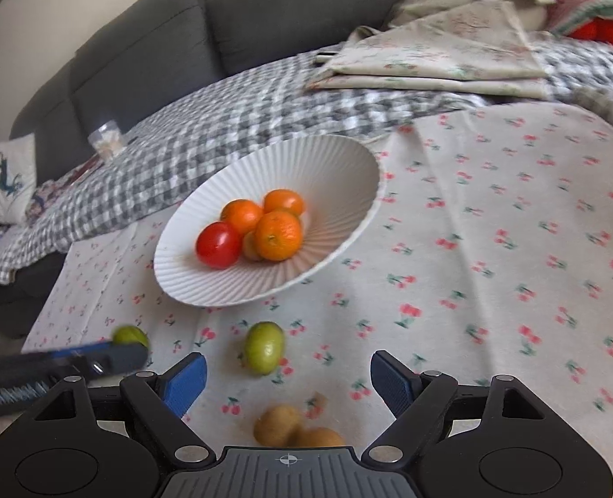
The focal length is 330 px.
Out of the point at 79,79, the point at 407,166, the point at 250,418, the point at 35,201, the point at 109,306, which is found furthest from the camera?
the point at 79,79

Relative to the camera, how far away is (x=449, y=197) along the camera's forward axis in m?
0.256

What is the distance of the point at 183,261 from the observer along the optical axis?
0.283 metres

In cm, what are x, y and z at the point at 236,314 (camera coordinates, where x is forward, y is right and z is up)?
(25.2, -5.5, -5.1)

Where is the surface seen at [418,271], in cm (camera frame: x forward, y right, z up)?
(21.8, 7.7, -1.5)

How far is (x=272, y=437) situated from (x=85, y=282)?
404 mm

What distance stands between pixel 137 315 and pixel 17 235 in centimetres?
88.3

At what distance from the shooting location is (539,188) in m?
0.217

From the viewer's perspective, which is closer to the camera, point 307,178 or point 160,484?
point 160,484

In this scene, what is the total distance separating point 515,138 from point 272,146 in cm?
25.6

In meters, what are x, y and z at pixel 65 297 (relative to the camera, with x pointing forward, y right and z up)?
(0.405, -0.367, -0.066)

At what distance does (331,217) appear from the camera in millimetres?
267

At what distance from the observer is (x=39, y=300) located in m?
0.683

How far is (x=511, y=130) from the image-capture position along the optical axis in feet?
0.881

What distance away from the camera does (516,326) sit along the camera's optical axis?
6.34 inches

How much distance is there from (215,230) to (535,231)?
0.802ft

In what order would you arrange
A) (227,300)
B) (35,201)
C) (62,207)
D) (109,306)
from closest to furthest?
(227,300)
(109,306)
(62,207)
(35,201)

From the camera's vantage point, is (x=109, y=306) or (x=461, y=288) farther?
(x=109, y=306)

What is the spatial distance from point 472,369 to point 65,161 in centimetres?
135.9

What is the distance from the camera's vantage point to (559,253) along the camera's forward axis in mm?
176

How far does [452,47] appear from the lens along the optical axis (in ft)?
1.254

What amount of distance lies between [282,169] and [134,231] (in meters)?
0.259
